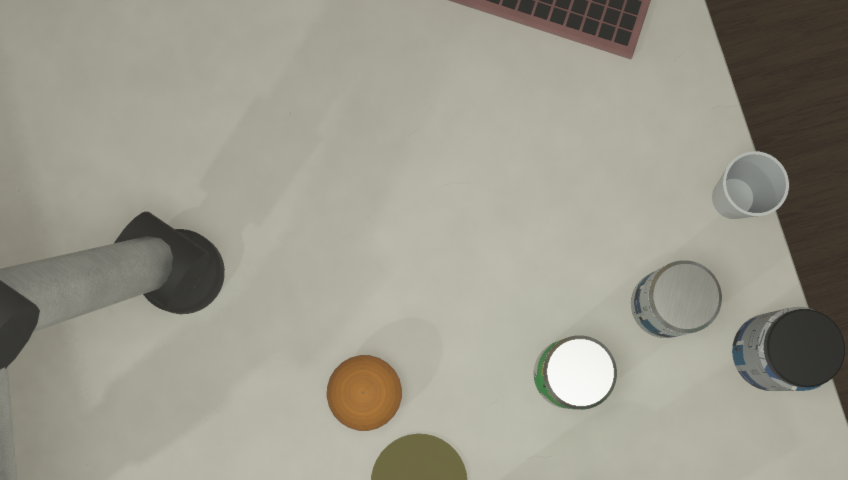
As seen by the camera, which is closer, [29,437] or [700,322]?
[700,322]

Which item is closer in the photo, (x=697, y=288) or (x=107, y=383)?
(x=697, y=288)

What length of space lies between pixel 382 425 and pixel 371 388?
0.05 meters

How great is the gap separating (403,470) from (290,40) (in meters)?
0.50

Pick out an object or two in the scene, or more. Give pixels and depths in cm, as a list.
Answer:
- can (575, 373): 113.6 cm

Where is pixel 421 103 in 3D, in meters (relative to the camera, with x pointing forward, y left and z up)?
(1.286, 0.003, 0.154)

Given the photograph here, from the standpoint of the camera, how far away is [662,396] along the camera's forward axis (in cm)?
124.2

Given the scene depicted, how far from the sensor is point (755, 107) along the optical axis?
2.24 meters

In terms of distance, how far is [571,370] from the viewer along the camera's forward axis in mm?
1136

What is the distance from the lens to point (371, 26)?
129.8cm

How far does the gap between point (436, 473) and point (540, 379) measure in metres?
0.16

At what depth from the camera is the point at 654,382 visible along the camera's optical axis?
1.24 metres

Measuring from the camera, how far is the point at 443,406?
124.1cm

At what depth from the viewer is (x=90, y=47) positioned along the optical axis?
1295mm

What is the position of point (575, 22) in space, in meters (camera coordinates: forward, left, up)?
(1.281, -0.170, 0.245)

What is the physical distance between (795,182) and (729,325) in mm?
1066

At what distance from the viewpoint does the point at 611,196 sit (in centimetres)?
127.2
